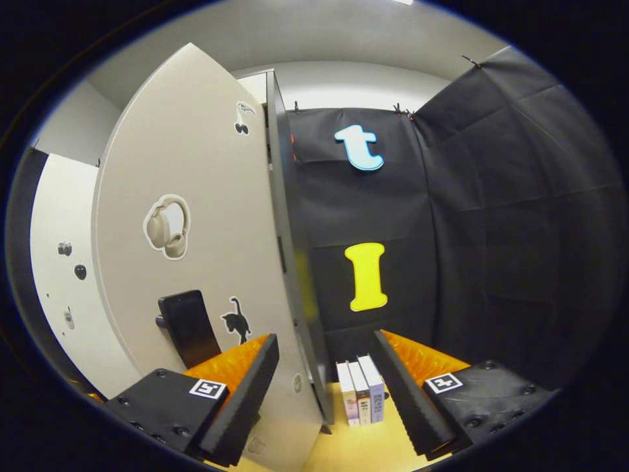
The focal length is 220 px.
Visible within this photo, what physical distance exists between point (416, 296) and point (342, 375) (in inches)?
21.11

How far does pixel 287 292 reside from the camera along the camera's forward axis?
30.4cm

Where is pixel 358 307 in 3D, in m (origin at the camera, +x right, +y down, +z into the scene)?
(0.168, 0.306, 0.739)

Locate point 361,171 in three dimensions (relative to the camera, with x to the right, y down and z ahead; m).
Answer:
(0.190, -0.300, 0.802)

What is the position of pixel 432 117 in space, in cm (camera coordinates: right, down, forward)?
(57.5, -67.3, 75.1)

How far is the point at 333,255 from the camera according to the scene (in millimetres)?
740

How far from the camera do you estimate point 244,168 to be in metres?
0.24

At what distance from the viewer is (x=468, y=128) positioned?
56.1 cm

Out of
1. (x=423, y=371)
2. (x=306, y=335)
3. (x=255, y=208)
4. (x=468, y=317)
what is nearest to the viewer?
(x=423, y=371)

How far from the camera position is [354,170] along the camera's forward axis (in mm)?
797

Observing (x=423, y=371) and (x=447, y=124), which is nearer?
(x=423, y=371)

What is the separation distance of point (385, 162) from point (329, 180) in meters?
0.30

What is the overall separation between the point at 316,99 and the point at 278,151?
0.82 metres

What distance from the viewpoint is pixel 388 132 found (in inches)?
34.58

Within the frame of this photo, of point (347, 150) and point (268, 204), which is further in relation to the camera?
point (347, 150)

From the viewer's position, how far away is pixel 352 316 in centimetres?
73.5

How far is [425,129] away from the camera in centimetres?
83.0

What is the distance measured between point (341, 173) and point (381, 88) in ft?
2.70

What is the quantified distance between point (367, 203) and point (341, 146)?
0.988ft

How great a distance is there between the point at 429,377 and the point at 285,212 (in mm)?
284

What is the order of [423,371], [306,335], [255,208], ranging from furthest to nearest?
[306,335] > [255,208] > [423,371]

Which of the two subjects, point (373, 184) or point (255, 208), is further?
point (373, 184)

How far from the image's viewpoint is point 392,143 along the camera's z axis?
86.7 cm
